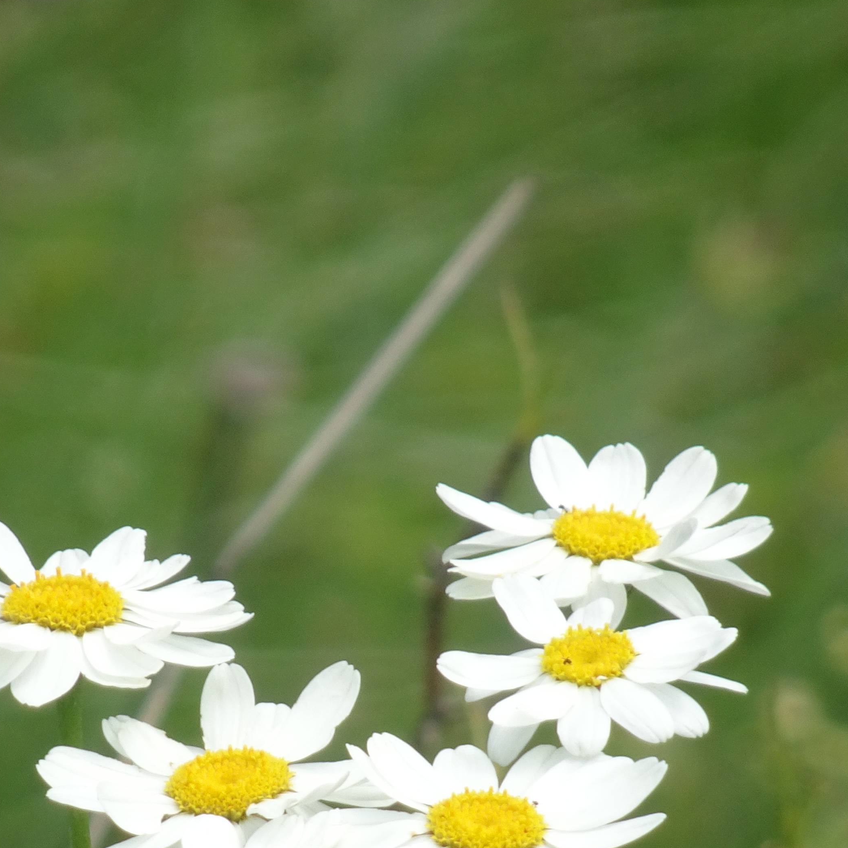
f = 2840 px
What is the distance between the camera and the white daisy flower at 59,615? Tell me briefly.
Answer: The estimated depth of the white daisy flower at 59,615 from the camera is 25.9 centimeters.
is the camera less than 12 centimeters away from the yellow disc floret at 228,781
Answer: No
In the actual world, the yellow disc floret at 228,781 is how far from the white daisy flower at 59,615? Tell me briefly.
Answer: Straight-line distance, the yellow disc floret at 228,781 to the white daisy flower at 59,615: 2.4 centimeters.
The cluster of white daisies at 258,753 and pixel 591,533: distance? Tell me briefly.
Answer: As the crow flies, the cluster of white daisies at 258,753 to pixel 591,533 is 4.1 centimeters.
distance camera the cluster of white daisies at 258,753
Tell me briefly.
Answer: Along the camera's viewing axis, the cluster of white daisies at 258,753 is 25.3 centimeters out.
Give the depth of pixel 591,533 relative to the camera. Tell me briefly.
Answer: From where the picture was taken, pixel 591,533 is about 26.9 centimeters away.
